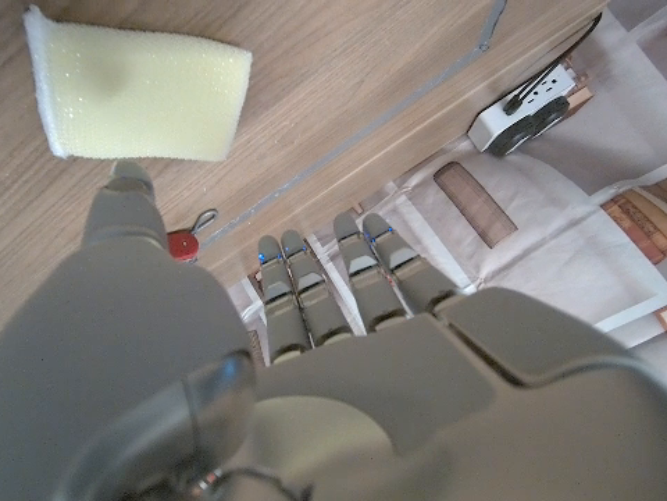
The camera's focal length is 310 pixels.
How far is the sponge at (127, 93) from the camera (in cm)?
17.4
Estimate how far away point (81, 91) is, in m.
0.15
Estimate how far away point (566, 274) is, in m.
0.49
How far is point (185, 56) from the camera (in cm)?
16.7
